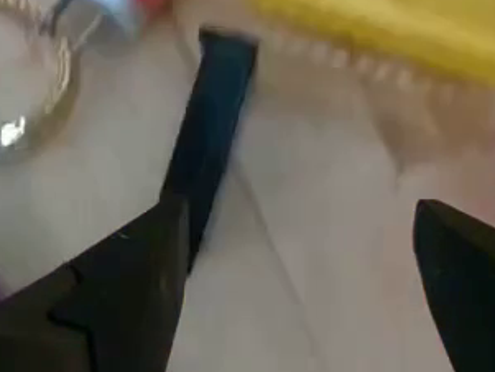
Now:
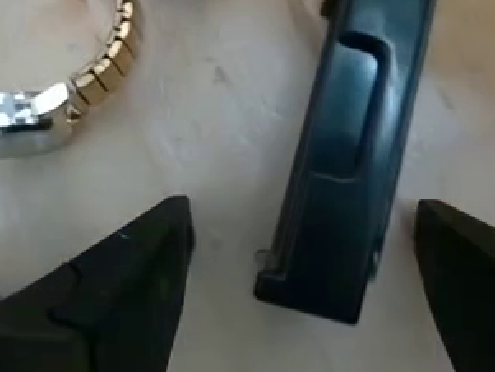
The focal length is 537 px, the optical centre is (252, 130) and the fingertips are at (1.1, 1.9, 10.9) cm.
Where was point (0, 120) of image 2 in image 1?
out of view
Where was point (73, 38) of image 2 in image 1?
[33, 81]
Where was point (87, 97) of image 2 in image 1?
[40, 130]
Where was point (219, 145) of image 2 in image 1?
[132, 156]
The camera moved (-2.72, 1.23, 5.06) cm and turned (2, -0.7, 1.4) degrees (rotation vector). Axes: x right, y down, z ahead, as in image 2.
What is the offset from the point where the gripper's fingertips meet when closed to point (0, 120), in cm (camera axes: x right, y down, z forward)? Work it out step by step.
Match in image 1: out of view, so can't triangulate
Depth by eye ~ 9.3 cm
Right of the camera = (x - centre x) * depth / focal length = (0 - 252) * 9.3 / 537 = -4.4 cm
Down from the camera = (y - centre y) * depth / focal length = (120 - 130) * 9.3 / 537 = -0.2 cm
Offset = (right, down, depth) - fingertips = (-4.4, -0.2, 9.3) - (1.1, 1.9, 10.9) = (-5.5, -2.1, -1.6) cm
Between the fingers? no
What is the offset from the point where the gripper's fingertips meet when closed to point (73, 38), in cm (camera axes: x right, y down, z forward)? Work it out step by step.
Match in image 1: (33, 81)
Lens distortion: small
Without the rotation = (33, 81) rotated by (-2, 0.7, -1.4) degrees = (40, 105)
Disparity in y = 105 - 38 = 67 px
Pixels from centre = 105 - 130 = -25 px
Depth = (focal length * move down - pixels from centre * move ahead) / disparity = (537 * 1.23 - (-25) * 5.06) / 67 = (660.51 - (-126.5)) / 67 = 787.01 / 67 = 11.7 cm
Right of the camera = (x - centre x) * depth / focal length = (73 - 252) * 11.7 / 537 = -3.9 cm
Down from the camera = (y - centre y) * depth / focal length = (38 - 130) * 11.7 / 537 = -2.0 cm
Offset = (right, down, depth) - fingertips = (-3.9, -2.0, 11.7) - (1.1, 1.9, 10.9) = (-5.0, -3.9, 0.8) cm
Between the fingers? no
